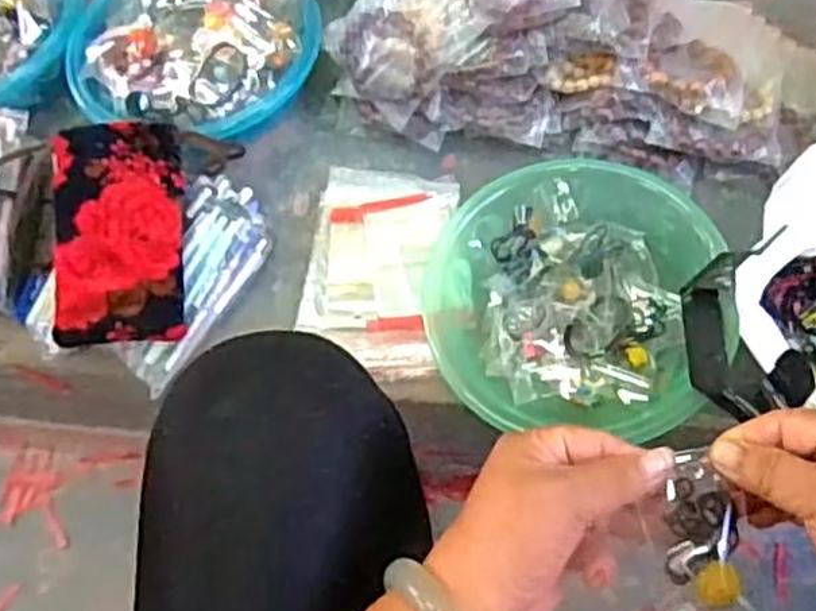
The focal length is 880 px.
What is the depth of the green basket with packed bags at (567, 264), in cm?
69.4
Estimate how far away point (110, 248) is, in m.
0.682
